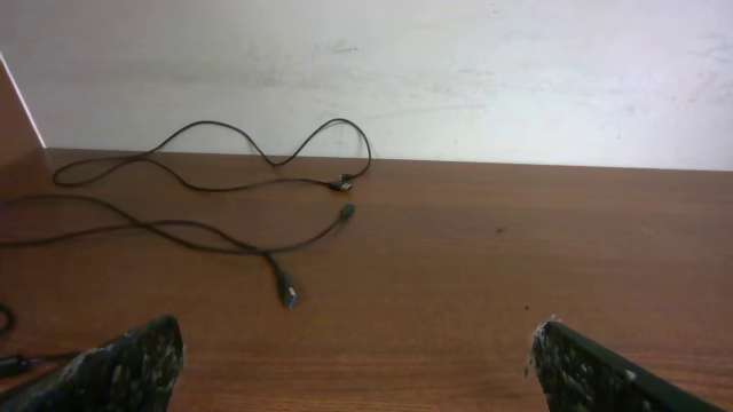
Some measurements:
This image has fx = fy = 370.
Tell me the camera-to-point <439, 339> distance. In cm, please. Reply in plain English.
That's 30.6 cm.
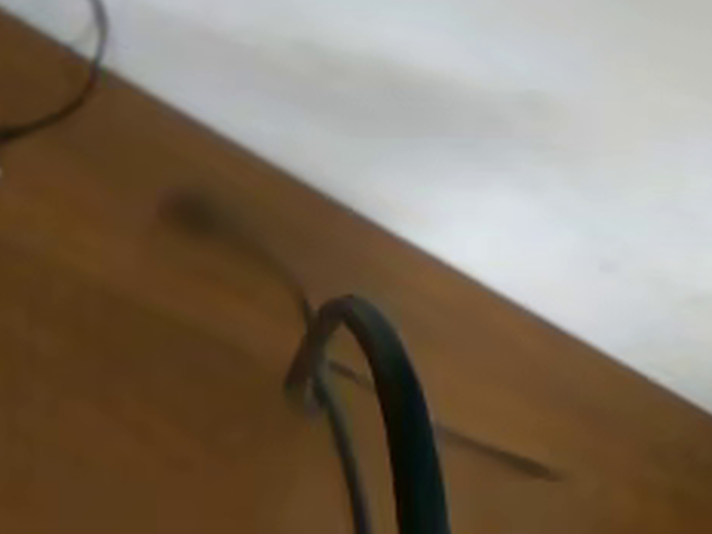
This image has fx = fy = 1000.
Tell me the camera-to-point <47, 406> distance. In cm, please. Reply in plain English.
That's 60.5 cm.
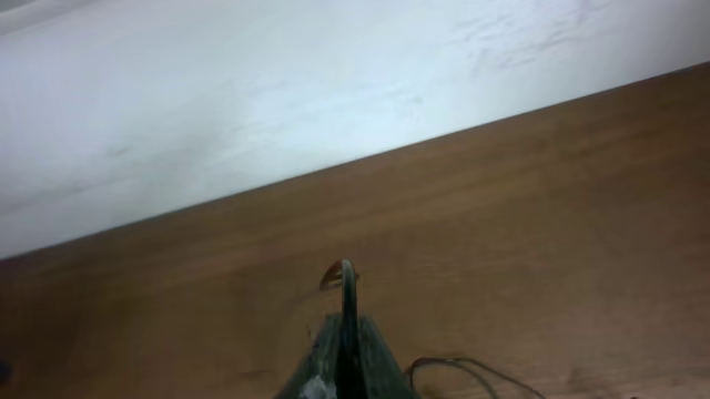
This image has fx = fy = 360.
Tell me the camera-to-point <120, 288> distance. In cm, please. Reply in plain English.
That's 62.5 cm.
